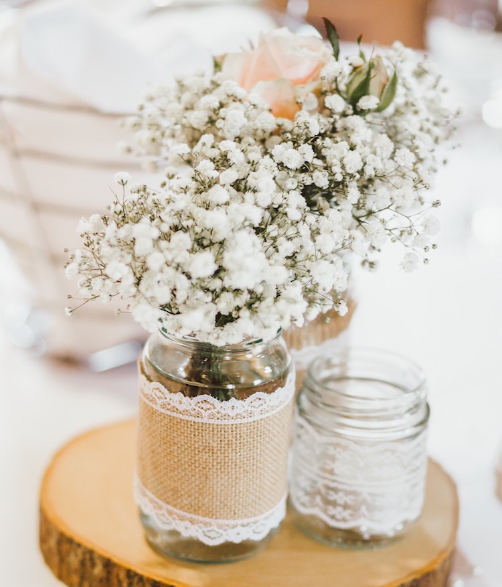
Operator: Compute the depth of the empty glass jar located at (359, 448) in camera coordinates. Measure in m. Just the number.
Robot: 0.595
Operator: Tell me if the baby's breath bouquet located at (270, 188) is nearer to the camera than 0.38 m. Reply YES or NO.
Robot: NO.
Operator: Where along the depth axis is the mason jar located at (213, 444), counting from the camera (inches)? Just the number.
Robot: 21.9
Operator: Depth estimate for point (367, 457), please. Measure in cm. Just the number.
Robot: 59.7
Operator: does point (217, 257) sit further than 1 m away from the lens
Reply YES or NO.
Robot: NO.
